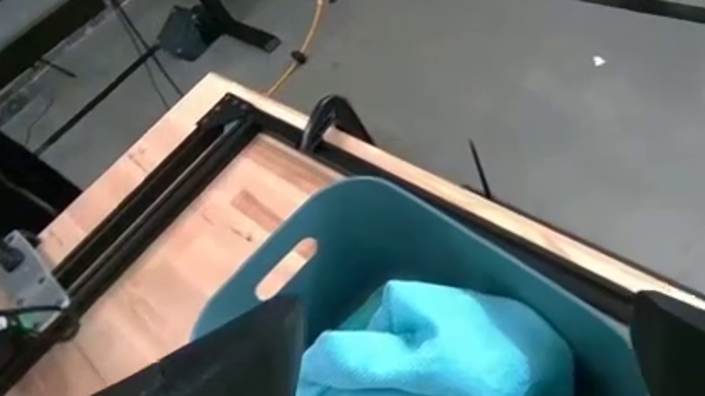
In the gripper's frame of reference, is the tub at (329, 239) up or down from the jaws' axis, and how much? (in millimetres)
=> down by 104
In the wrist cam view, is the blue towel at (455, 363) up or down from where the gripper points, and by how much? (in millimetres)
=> down by 126
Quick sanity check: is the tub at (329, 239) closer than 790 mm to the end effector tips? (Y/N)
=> Y
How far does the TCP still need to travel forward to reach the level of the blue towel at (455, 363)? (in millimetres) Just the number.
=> 163
